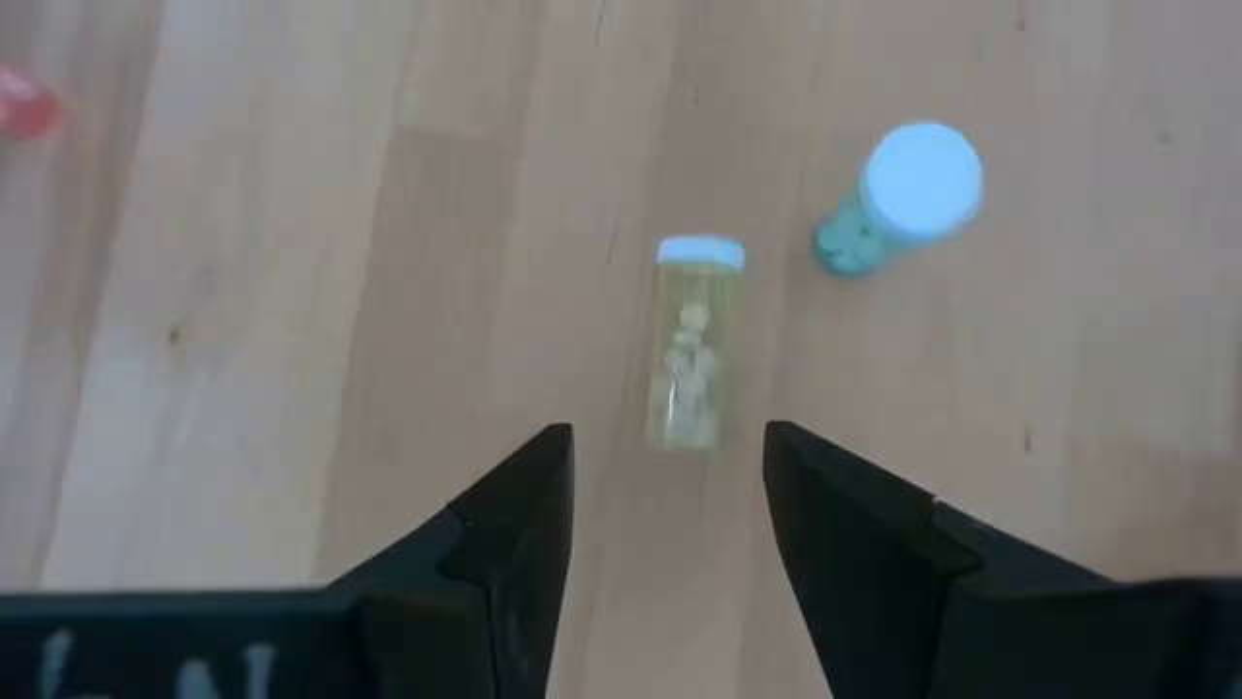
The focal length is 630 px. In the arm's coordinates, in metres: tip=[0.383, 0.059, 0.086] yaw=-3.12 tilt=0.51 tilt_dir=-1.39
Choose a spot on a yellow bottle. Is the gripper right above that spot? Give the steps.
Yellow bottle: at (691, 366)
Spot straight below the gripper: (680, 449)
Error right in the image: about 0.004 m
Error up in the image: about 0.027 m
Image right, in the arm's axes = (cos(yaw), sin(yaw)) = (cos(-3.12), sin(-3.12)) = (-1.000, -0.022)
Image up, in the arm's axes = (-sin(yaw), cos(yaw)) = (0.022, -1.000)
Move = error right * image right + error up * image up = 0.004 * (-1.000, -0.022) + 0.027 * (0.022, -1.000) = (-0.003, -0.027) m
Target = tip + move = (0.383, 0.059) + (-0.003, -0.027) = (0.380, 0.032) m
Length of the move = sqrt((-0.003)^2 + (-0.027)^2) = 0.027 m
Lined up (within 0.02 m)? 0.027 >= 0.02, so no
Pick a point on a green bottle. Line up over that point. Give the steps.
Green bottle: at (897, 200)
Spot straight below the gripper: (680, 449)
Error right in the image: about 0.050 m
Error up in the image: about 0.057 m
Image right, in the arm's axes = (cos(yaw), sin(yaw)) = (cos(-3.12), sin(-3.12)) = (-1.000, -0.022)
Image up, in the arm's axes = (-sin(yaw), cos(yaw)) = (0.022, -1.000)
Move = error right * image right + error up * image up = 0.050 * (-1.000, -0.022) + 0.057 * (0.022, -1.000) = (-0.049, -0.058) m
Target = tip + move = (0.383, 0.059) + (-0.049, -0.058) = (0.334, 0.001) m
Length of the move = sqrt((-0.049)^2 + (-0.058)^2) = 0.076 m
Already lined up (within 0.02 m)? 0.076 >= 0.02, so no
